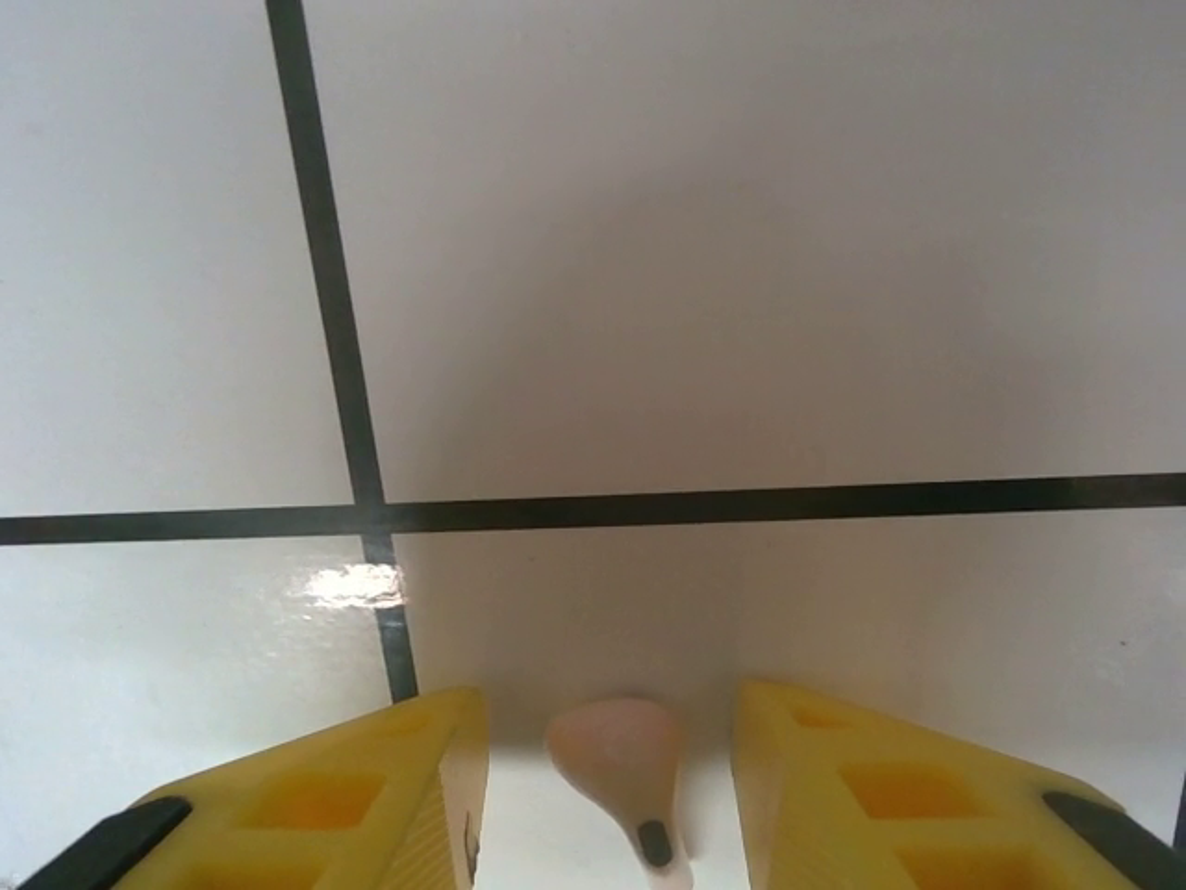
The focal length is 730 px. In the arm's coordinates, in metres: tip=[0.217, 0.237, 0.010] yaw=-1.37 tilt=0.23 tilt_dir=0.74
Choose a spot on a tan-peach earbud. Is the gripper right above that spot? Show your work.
Tan-peach earbud: pixel (621, 751)
Spot straight below the gripper: (608, 722)
Gap right in the picture ≈ 0.002 m
Gap up in the picture ≈ -0.002 m
Picture right, in the arm's axes = (cos(yaw), sin(yaw)) = (cos(-1.37), sin(-1.37)) = (0.199, -0.980)
Picture up, in the arm's axes = (-sin(yaw), cos(yaw)) = (0.980, 0.199)
Move = gap right × picture right + gap up × picture up = 0.002 × (0.199, -0.980) + (-0.002) × (0.980, 0.199) = (-0.002, -0.002) m
New position = tip + move = (0.217, 0.237) + (-0.002, -0.002) = (0.215, 0.235) m
Distance to move = √((-0.002)² + (-0.002)²) = 0.003 m
Lined up (within 0.02 m)? 0.003 < 0.02, so yes
